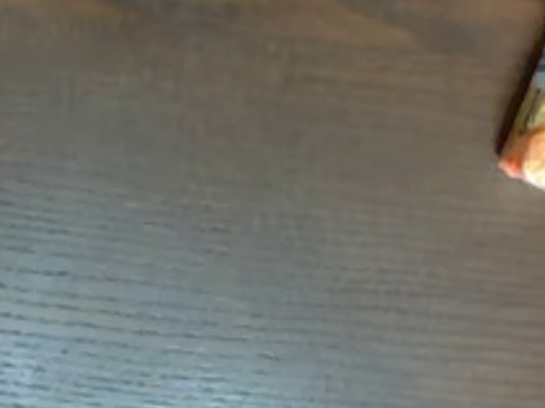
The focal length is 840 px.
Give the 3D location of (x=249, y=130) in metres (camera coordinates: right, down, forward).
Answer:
(-0.007, -0.022, 0.245)

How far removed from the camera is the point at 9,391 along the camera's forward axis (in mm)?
251

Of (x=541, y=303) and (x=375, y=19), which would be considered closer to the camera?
(x=375, y=19)

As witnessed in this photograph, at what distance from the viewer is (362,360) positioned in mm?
262

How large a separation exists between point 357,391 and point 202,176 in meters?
0.083

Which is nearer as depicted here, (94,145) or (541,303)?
(94,145)

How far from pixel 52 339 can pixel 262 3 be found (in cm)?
11.5

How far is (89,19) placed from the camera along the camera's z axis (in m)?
0.234

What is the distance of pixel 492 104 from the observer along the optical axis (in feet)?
0.825

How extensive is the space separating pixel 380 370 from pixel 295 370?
0.027m

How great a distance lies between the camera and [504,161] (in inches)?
9.40

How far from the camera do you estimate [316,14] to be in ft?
0.789

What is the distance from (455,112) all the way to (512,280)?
0.186 feet

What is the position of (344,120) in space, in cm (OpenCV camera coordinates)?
(2.2, -2.5, 24.7)

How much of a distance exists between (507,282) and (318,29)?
0.324 ft

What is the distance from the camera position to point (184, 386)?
0.257 m

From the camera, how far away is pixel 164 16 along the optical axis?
236mm

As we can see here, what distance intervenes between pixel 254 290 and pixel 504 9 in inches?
4.44

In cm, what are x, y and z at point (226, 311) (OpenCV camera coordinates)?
(-1.4, 3.2, 25.4)

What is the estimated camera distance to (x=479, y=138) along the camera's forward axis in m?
0.253
